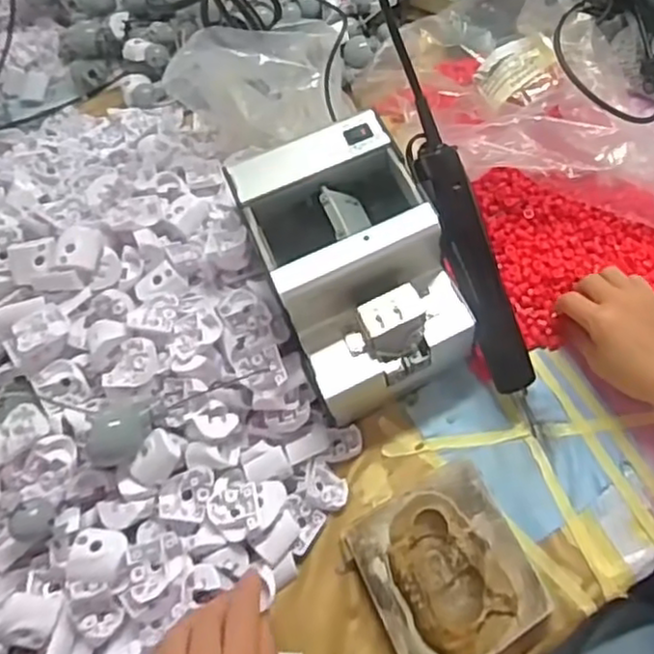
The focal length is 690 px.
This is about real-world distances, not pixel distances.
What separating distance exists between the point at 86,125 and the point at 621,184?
53.3 cm

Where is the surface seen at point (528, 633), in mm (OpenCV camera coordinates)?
(148, 207, 530)

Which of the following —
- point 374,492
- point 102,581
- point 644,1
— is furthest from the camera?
point 644,1

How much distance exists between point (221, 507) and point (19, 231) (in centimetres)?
25.3

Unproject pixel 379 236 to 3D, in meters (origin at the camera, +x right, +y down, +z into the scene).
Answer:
(0.039, -0.066, 0.487)

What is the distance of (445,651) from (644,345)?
246mm

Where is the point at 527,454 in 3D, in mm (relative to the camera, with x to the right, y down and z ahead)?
(163, 97, 567)

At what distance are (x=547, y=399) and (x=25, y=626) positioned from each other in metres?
0.379

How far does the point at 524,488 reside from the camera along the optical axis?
0.563 meters

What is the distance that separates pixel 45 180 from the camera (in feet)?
2.030

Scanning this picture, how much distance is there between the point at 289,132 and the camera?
0.588 metres

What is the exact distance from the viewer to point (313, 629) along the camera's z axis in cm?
55.1

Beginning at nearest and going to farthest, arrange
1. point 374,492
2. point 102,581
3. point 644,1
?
point 102,581 → point 374,492 → point 644,1

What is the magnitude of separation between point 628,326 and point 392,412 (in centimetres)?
20.2

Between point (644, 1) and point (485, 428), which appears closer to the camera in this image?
point (485, 428)

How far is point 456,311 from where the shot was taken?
0.532 metres

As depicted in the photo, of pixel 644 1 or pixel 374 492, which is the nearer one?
pixel 374 492

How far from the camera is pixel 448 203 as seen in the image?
0.516 m

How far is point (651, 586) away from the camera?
0.985 m

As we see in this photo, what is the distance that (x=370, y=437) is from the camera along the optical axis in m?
0.586

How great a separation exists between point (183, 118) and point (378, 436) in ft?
1.238

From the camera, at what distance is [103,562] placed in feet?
1.672
